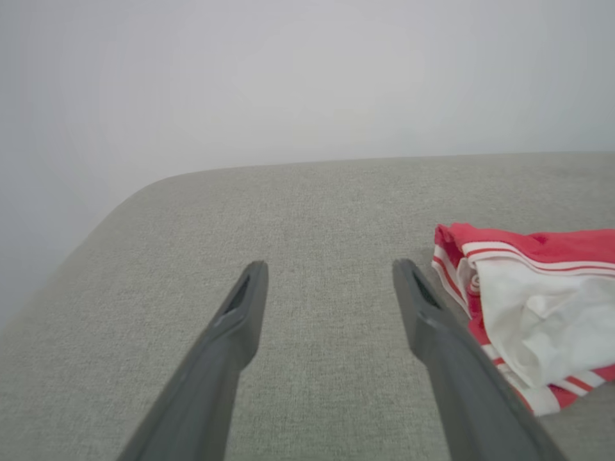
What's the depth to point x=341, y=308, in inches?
9.2 in
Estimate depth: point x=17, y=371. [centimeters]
24.4 cm
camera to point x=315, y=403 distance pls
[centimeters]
18.7 cm
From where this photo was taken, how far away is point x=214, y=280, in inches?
11.0 in
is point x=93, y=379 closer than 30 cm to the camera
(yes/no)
yes
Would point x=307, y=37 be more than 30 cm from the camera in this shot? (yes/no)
yes
